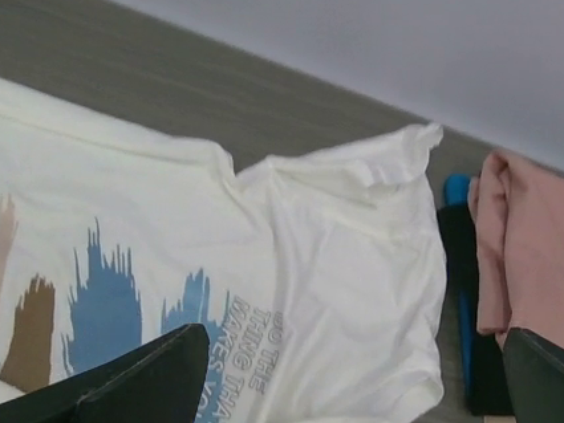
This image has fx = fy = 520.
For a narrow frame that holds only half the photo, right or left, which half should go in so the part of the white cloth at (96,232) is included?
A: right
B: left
B
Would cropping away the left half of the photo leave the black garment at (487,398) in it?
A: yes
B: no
A
